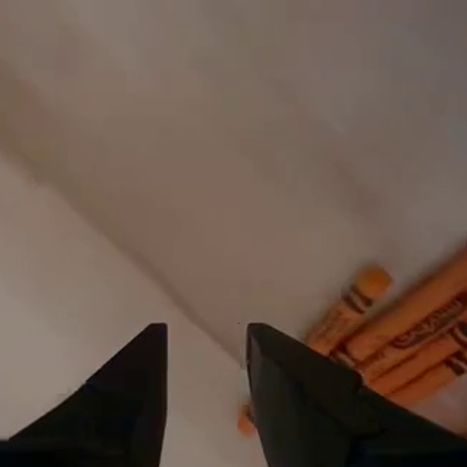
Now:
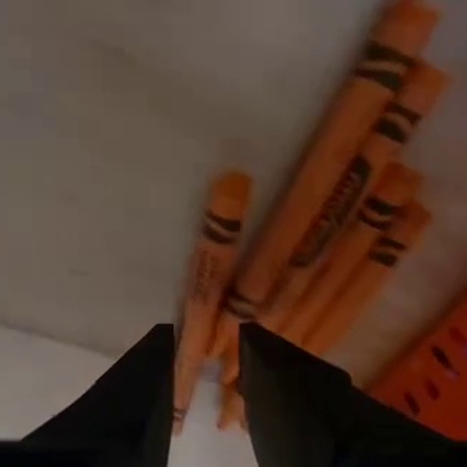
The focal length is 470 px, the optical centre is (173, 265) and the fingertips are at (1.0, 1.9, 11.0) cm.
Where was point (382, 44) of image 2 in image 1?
out of view
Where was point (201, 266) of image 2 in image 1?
[333, 321]
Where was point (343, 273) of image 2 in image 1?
[423, 366]
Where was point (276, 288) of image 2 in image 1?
[374, 357]
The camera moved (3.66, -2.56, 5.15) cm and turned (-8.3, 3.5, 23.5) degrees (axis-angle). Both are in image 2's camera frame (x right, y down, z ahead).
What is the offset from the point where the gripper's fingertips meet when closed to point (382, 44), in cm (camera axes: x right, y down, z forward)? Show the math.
In image 1: out of view, so can't triangulate
Depth ≈ 9.1 cm
Right of the camera = (x - centre x) · depth / focal length = (382 - 173) · 9.1 / 470 = 4.0 cm
Down from the camera = (y - centre y) · depth / focal length = (44 - 265) · 9.1 / 470 = -4.3 cm
From the fingertips = (right, down, depth) - fingertips = (4.0, -4.3, 9.1) - (1.0, 1.9, 11.0) = (3.0, -6.2, -1.9) cm
Between the fingers? no
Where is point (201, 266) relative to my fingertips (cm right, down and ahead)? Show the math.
In image 1: (333, 321)
Lens distortion: small
With the camera's turn undone = (333, 321) rotated by (8.3, -3.5, -23.5) degrees = (298, 193)
Shift in x = 298 - 201 = 97 px
Pixels from centre = 298 - 173 = 125 px
Depth = (focal length · move right - pixels from centre · move ahead) / shift = (470 · 3.66 - 125 · 5.15) / 97 = (1720.2 - 643.75) / 97 = 1076.45 / 97 = 11.1 cm
Right of the camera = (x - centre x) · depth / focal length = (201 - 173) · 11.1 / 470 = 0.7 cm
Down from the camera = (y - centre y) · depth / focal length = (266 - 265) · 11.1 / 470 = 0.0 cm
From the fingertips = (right, down, depth) - fingertips = (0.7, 0.0, 11.1) - (1.0, 1.9, 11.0) = (-0.3, -1.9, 0.1) cm
Between the fingers? maybe
